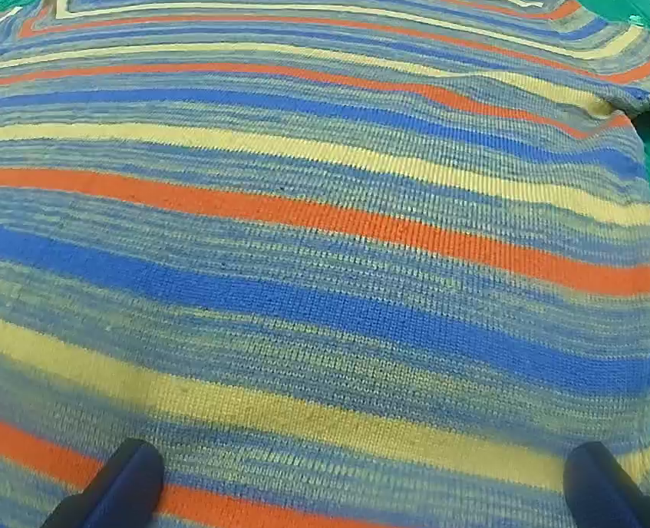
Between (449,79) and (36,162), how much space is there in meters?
0.159

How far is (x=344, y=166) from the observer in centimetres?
13.5

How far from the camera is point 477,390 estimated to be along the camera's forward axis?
93mm

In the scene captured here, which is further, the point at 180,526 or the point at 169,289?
the point at 169,289

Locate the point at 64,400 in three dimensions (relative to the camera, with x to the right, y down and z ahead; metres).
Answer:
(-0.059, 0.029, 0.091)

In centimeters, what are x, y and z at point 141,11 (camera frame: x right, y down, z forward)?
(-12.1, -16.5, 25.8)

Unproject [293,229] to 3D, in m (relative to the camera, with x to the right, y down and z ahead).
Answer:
(-0.008, -0.009, 0.119)

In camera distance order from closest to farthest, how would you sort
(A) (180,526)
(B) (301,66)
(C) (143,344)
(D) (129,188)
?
(A) (180,526) → (C) (143,344) → (D) (129,188) → (B) (301,66)

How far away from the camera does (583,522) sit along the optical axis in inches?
2.84

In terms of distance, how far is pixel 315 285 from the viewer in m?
0.109

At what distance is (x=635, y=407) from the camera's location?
0.088 m

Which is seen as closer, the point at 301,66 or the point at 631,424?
the point at 631,424

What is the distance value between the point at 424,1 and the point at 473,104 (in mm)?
140

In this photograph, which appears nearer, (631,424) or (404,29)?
(631,424)

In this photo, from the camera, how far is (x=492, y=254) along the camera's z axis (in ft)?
0.374

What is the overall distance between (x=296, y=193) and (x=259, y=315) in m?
0.039

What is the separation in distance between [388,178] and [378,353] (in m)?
0.056

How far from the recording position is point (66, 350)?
0.324ft

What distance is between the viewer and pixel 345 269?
4.38 inches

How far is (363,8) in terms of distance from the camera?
0.241 meters

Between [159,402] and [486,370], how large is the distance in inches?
2.78

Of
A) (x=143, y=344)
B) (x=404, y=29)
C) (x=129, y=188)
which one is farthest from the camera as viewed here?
(x=404, y=29)

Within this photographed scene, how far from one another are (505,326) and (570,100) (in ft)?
0.400
